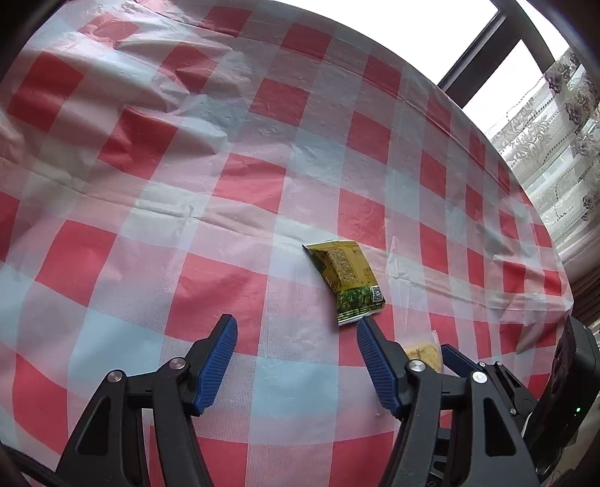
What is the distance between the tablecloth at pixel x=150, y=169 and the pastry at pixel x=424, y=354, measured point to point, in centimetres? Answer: 27 centimetres
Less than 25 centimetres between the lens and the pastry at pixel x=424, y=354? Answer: yes
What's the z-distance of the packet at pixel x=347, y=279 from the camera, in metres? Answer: 0.16 metres
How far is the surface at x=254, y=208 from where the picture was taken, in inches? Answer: 7 inches
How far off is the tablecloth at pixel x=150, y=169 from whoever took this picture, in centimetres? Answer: 15 centimetres
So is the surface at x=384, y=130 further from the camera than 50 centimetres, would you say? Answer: no
